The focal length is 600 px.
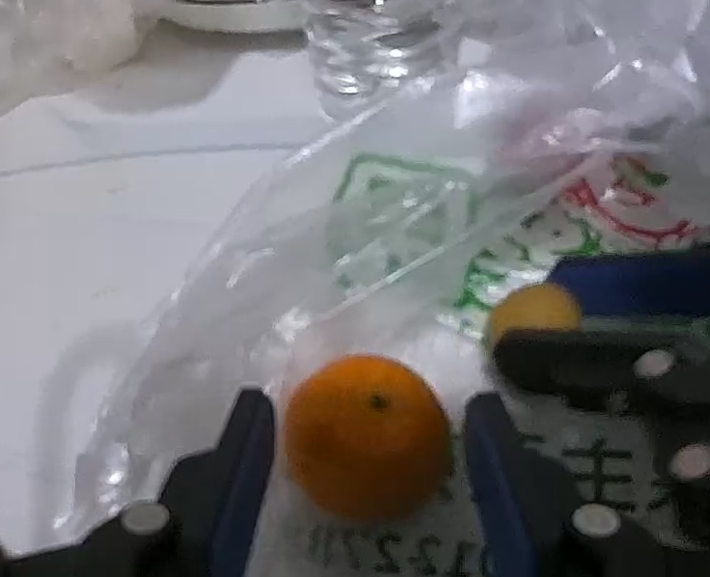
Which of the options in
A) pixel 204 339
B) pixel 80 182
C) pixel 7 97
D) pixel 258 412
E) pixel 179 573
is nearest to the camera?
pixel 179 573

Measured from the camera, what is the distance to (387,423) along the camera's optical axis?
0.127 meters

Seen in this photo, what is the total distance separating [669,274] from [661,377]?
0.141 ft

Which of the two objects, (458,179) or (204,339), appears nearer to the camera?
(204,339)

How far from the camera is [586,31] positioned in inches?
6.24

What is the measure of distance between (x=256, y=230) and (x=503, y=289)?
0.079m

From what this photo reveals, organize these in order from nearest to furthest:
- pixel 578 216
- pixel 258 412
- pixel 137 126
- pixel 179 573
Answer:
pixel 179 573, pixel 258 412, pixel 578 216, pixel 137 126

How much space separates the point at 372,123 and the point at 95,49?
192mm

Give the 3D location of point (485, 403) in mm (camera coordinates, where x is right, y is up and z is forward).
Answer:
(25, -23, 112)

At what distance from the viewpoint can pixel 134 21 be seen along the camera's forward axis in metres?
0.264

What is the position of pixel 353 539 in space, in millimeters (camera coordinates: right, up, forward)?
(-1, -64, 141)

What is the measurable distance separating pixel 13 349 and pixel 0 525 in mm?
64

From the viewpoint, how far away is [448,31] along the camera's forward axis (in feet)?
0.689

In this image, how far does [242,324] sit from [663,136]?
0.129 metres

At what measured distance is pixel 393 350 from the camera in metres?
0.168

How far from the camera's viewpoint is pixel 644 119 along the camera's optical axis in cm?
14.3

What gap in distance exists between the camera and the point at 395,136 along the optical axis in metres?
0.161

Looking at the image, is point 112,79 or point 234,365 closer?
point 234,365

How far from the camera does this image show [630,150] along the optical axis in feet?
0.505

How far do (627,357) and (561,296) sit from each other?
0.127ft

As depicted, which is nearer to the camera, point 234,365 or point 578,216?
point 234,365

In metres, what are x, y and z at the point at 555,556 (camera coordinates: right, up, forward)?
(0.027, -0.036, 0.071)

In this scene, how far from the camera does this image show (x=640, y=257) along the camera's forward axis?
0.470 ft
